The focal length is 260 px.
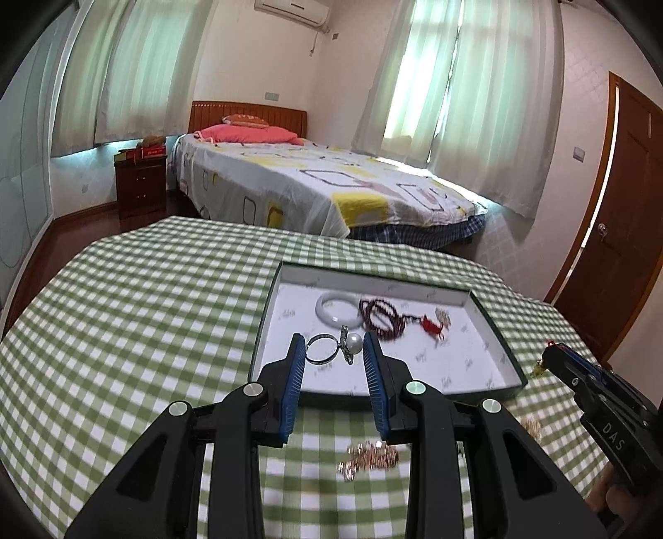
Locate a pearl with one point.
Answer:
[331, 348]

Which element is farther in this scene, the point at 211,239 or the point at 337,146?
the point at 337,146

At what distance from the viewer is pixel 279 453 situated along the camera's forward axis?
6.87 inches

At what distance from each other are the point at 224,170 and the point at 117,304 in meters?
0.940

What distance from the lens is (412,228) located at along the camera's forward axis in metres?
0.922

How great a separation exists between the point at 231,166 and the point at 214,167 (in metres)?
0.216

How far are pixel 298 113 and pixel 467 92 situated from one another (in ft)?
6.197

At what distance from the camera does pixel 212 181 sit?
1115 millimetres

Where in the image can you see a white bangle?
[333,311]

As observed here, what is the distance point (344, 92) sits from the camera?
2115 millimetres

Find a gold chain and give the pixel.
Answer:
(369, 455)

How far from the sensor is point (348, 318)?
34.0 cm

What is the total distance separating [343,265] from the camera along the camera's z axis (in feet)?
1.515

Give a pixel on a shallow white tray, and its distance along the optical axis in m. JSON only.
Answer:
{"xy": [493, 365], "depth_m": 0.304}

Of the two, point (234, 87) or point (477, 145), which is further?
point (234, 87)

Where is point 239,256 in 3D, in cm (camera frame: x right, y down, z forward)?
(-16.5, -3.8, 42.2)

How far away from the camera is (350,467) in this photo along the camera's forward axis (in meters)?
0.173

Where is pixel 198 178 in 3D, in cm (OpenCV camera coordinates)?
(-81.2, -59.4, 128.0)

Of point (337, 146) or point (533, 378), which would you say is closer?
point (533, 378)

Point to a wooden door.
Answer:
(621, 232)

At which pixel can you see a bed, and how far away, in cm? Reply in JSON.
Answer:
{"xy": [315, 186], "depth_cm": 66.7}

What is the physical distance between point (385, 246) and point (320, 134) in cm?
244.6

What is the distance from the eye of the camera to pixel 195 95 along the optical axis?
1.634m
